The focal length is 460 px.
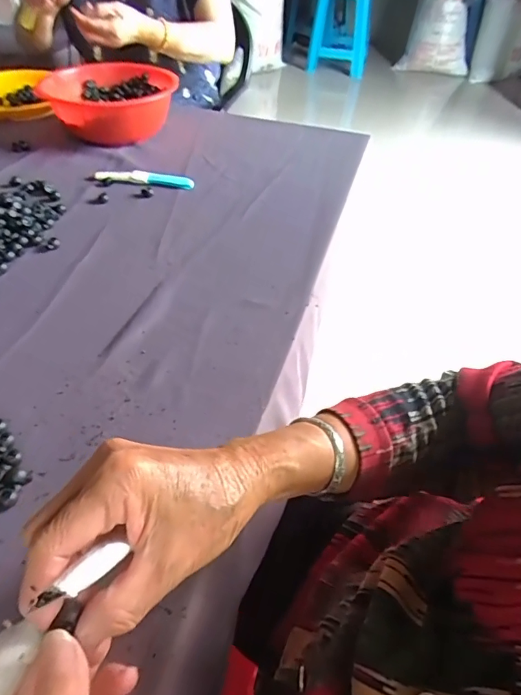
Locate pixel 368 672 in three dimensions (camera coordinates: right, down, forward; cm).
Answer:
(6.0, 18.0, 25.7)

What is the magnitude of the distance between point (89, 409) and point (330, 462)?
24.9cm

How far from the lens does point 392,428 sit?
328 millimetres

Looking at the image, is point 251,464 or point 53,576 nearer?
point 53,576

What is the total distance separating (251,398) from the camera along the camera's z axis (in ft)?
1.50

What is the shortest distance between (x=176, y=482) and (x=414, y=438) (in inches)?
7.22

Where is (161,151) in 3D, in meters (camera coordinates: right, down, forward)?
(-0.173, -0.340, 0.807)

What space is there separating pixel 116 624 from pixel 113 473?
2.61 inches

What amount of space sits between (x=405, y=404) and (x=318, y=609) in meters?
0.18

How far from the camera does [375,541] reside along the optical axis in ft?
1.32

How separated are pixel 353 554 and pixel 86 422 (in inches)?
10.39

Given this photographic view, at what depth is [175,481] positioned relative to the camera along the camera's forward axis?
228 mm

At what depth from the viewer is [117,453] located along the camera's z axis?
226mm

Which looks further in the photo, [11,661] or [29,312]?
[29,312]

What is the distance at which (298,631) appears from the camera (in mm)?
362

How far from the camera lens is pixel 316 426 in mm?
311

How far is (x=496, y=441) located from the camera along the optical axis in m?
0.32

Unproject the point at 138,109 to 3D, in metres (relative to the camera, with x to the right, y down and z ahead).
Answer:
(-0.194, -0.379, 0.739)

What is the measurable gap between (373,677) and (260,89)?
254.8 centimetres

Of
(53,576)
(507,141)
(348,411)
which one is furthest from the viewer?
(507,141)

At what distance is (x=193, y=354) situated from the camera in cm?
49.9

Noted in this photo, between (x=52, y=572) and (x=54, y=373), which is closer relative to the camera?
(x=52, y=572)

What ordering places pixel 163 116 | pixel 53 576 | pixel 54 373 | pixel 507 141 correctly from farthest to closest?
1. pixel 507 141
2. pixel 163 116
3. pixel 54 373
4. pixel 53 576
